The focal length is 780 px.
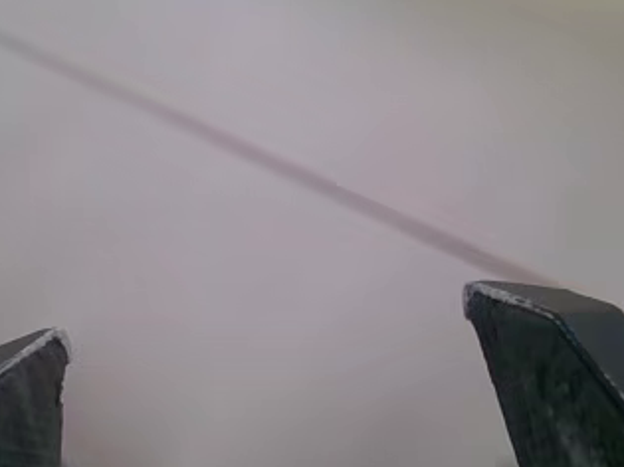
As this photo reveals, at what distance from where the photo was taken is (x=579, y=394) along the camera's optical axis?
7.5 centimetres

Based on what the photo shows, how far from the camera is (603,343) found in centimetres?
7.6

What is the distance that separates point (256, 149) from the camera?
0.358 metres

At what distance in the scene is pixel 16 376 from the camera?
7.9 centimetres

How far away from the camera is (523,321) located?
0.087 m

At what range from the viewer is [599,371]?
0.073 m

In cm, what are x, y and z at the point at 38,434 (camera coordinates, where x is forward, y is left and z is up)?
(8.4, 3.1, -2.3)

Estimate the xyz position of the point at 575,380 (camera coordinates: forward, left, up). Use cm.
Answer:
(7.5, -2.4, -1.4)

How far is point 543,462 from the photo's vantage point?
0.084m

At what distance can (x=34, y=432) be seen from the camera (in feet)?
0.272

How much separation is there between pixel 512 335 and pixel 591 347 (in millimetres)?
17

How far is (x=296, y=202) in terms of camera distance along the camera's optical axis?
1.081ft

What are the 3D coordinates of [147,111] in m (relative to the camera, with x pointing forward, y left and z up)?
(0.389, 0.083, 0.061)
